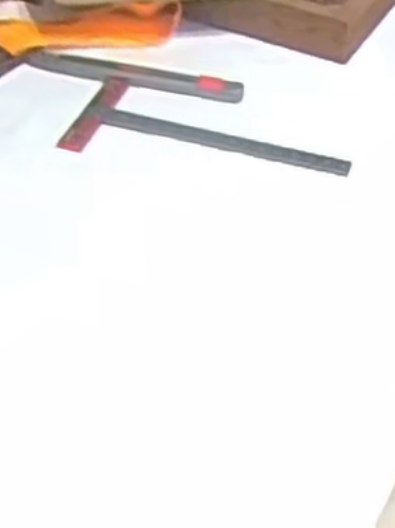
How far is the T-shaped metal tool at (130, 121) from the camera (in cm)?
60.9
